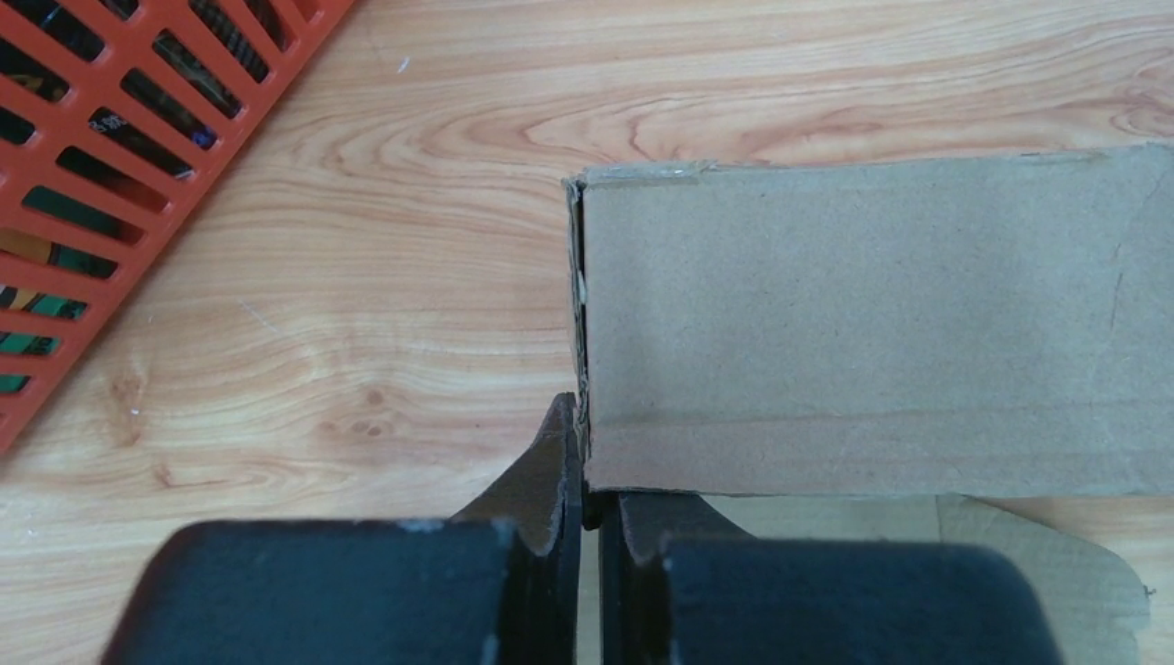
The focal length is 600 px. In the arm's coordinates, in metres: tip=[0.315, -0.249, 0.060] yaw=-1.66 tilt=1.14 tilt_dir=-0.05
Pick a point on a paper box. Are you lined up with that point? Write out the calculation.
Paper box: at (882, 329)
Going straight down, the gripper lands at: (592, 408)
Gap right in the image ≈ 0.051 m
Gap up in the image ≈ 0.006 m
Image right, in the arm's axes = (cos(yaw), sin(yaw)) = (cos(-1.66), sin(-1.66)) = (-0.089, -0.996)
Image up, in the arm's axes = (-sin(yaw), cos(yaw)) = (0.996, -0.089)
Move = gap right * image right + gap up * image up = 0.051 * (-0.089, -0.996) + 0.006 * (0.996, -0.089) = (0.001, -0.051) m
Target = tip + move = (0.315, -0.249) + (0.001, -0.051) = (0.316, -0.300) m
Length of the move = sqrt(0.001^2 + (-0.051)^2) = 0.051 m
Lined up (within 0.02 m)? 0.051 >= 0.02, so no
